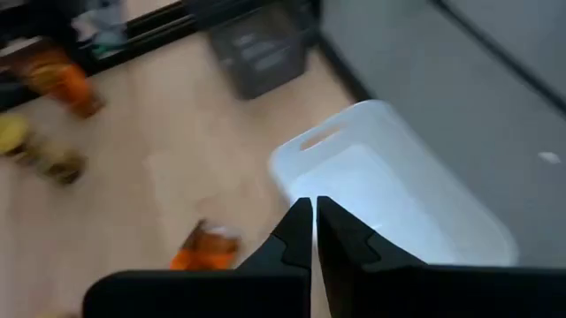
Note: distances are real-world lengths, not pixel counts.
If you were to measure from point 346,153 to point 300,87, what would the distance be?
5.11 inches

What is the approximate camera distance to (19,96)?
0.474 metres

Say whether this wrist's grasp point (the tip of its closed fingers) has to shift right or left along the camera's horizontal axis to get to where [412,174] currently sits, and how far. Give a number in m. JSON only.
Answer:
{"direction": "right", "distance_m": 0.121}

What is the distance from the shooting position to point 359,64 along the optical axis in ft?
1.407

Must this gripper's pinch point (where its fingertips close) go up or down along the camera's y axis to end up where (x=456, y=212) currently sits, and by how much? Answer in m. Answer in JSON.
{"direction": "down", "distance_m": 0.027}

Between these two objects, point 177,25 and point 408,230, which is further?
point 177,25

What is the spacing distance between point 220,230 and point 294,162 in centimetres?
12.2

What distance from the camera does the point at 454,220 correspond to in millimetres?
259

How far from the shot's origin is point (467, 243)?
0.251m

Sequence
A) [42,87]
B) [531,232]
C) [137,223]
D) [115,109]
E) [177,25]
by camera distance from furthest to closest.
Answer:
[177,25]
[115,109]
[42,87]
[137,223]
[531,232]

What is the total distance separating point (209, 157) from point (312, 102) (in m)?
0.166

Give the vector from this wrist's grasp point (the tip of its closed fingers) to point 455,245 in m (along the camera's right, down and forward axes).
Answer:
(0.153, 0.063, 0.163)

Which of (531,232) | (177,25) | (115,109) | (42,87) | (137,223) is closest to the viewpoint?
(531,232)

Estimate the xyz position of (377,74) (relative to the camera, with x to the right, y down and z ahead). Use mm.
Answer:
(132, -123, 408)

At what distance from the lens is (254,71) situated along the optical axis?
1.250ft

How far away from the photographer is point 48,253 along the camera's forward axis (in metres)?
0.359

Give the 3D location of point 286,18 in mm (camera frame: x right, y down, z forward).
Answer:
(4, -237, 478)

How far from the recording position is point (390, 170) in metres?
0.338

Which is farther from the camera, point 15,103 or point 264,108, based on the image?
point 15,103

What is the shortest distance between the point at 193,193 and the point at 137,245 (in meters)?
0.090

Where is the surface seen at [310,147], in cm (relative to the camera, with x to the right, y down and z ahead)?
(3.0, -1.5, 32.8)

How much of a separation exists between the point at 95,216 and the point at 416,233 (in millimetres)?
400

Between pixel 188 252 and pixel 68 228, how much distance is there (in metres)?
0.187

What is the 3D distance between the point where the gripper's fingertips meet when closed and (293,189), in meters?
0.240

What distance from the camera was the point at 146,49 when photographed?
1.644 ft

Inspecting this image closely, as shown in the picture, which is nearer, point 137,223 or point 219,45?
point 137,223

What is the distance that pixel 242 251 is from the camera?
13.04 inches
